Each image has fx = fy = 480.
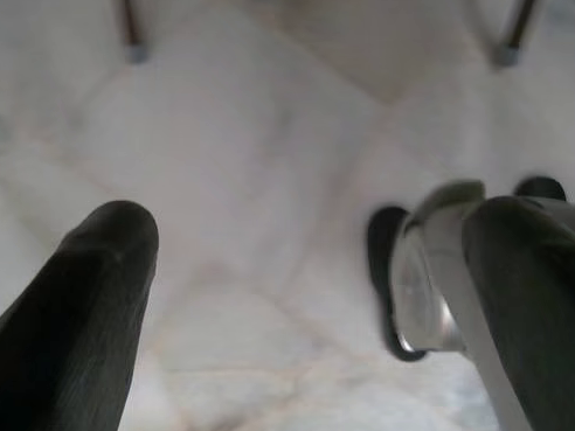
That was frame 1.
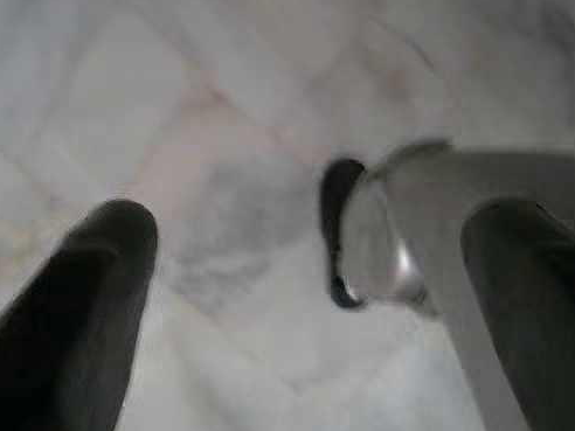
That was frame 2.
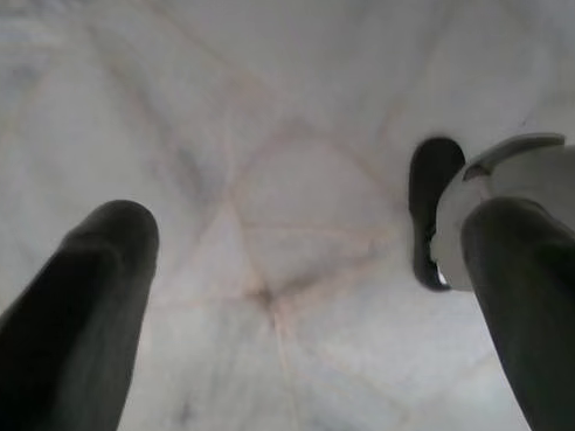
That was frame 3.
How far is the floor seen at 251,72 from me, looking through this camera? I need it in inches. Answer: I'd say 22.9 inches.
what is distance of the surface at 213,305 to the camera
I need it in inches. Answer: I'd say 24.8 inches.
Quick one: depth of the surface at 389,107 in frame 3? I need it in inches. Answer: About 22.6 inches.
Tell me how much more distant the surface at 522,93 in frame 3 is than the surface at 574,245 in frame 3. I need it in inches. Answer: It's 19.0 inches farther away.
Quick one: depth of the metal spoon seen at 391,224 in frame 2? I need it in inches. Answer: Its depth is about 10.6 inches.
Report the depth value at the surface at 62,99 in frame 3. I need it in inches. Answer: Roughly 23.8 inches from the viewpoint.
